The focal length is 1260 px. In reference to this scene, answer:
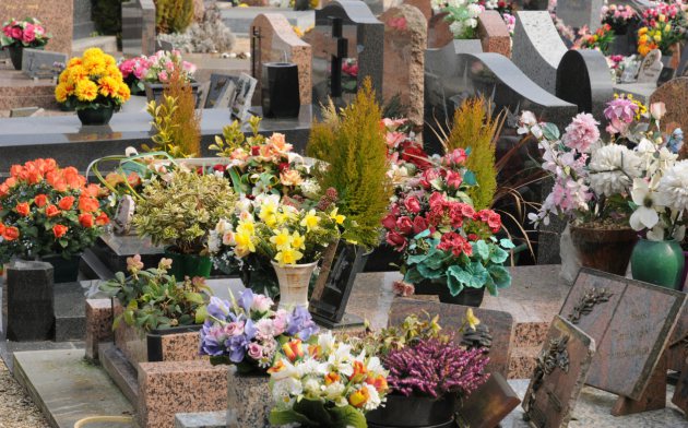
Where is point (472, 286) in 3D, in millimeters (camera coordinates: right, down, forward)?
(585, 331, 5762)

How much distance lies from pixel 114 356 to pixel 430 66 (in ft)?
15.1

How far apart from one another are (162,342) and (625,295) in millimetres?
1899

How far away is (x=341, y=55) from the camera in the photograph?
11.6 meters

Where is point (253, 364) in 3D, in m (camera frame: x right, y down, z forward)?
(-0.30, 0.50, 4.20)

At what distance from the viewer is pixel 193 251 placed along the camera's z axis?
6293 mm

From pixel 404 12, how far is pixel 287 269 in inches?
251

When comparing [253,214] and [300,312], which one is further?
[253,214]

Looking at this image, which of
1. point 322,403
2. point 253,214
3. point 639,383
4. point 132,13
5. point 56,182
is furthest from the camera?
point 132,13

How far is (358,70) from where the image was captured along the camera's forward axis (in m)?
11.3

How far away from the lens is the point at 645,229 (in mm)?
6133

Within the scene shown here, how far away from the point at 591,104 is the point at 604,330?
3145 mm

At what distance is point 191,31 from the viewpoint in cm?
2136

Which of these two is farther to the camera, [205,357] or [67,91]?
[67,91]

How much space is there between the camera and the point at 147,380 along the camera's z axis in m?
4.98

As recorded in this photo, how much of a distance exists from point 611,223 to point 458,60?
9.86 ft

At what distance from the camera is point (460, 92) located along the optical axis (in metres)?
9.00

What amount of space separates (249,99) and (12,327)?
479 cm

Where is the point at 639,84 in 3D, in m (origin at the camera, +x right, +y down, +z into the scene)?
(3.73, -1.63, 15.94)

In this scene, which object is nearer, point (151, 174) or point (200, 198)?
point (200, 198)

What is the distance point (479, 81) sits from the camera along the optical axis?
8672 millimetres

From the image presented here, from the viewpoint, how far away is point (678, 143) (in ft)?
20.4

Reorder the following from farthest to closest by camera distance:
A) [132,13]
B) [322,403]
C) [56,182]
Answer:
[132,13], [56,182], [322,403]
